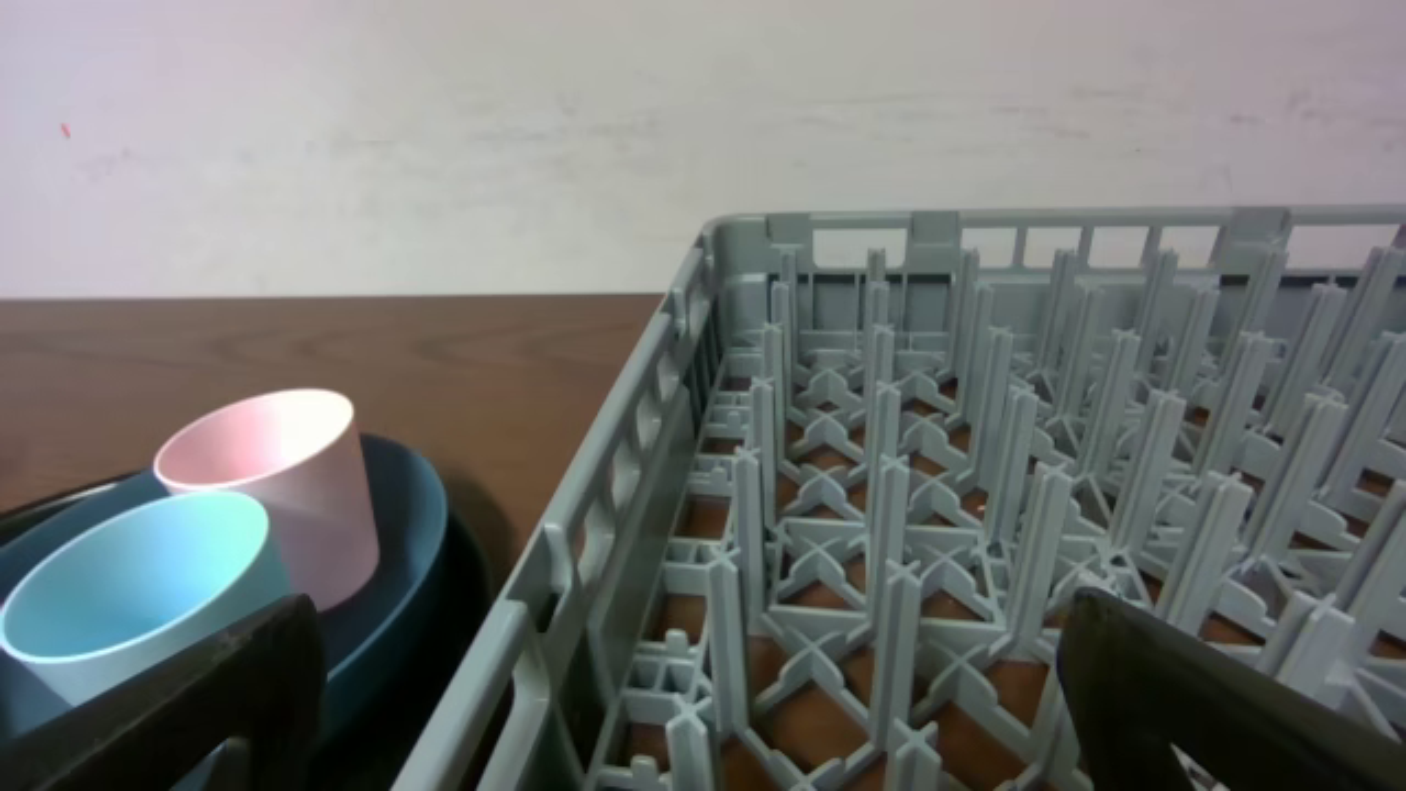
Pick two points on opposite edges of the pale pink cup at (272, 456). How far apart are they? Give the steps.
Actual size ≈ 9.1 cm
Endpoints: (216, 411), (377, 539)
Size in pixels = √((377 - 216)² + (539 - 411)²) = 206 px
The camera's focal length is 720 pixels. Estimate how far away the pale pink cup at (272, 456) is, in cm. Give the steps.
Depth = focal length · actual size / size in pixels = 720 · 9.1 / 206 = 31.8 cm
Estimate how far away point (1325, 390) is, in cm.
37.6
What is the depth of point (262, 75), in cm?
58.4
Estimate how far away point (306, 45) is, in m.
0.567
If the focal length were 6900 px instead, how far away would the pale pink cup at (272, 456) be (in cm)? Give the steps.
Depth = focal length · actual size / size in pixels = 6900 · 9.1 / 206 = 304.8 cm
